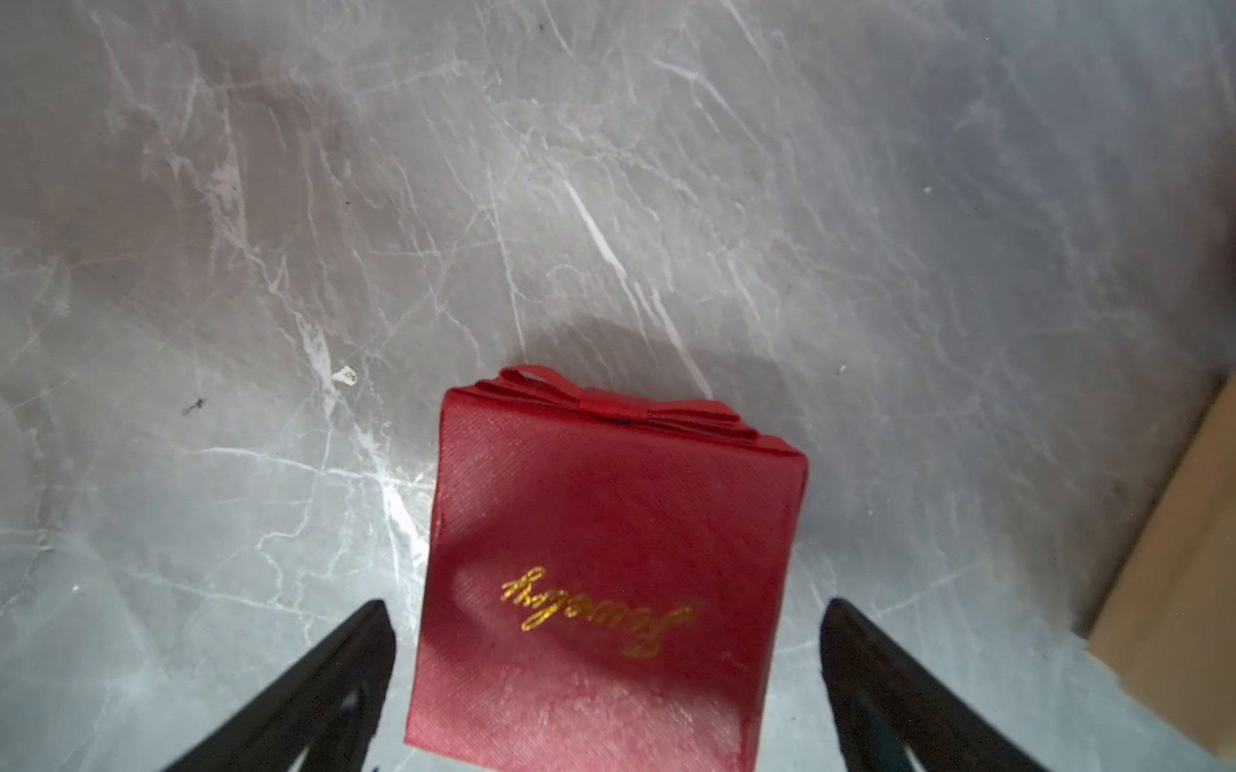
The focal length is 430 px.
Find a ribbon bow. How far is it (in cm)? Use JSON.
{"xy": [543, 387], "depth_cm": 10.8}
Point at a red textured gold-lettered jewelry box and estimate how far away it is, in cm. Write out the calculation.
Pixel: (615, 510)
Endpoints: (430, 552), (777, 616)
Span in pixels = √((777 − 430)² + (616 − 552)²) = 353 px
Real span ≈ 8.2 cm
Depth = focal length × real span ÷ span in pixels = 430 × 8.2 ÷ 353 = 10.0 cm
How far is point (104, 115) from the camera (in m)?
0.14
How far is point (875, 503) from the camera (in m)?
0.13
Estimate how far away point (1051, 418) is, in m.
0.12
